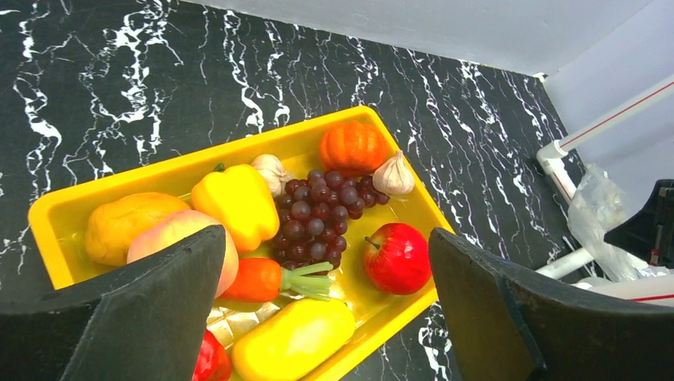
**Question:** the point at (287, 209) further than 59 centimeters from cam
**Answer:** No.

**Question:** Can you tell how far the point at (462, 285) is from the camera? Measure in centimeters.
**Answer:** 11.2

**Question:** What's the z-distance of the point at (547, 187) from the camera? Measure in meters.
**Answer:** 0.645

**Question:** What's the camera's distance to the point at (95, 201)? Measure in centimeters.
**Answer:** 28.8

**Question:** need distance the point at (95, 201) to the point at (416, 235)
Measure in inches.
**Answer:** 12.2

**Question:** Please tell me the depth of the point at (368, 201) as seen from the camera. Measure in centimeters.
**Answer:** 41.4

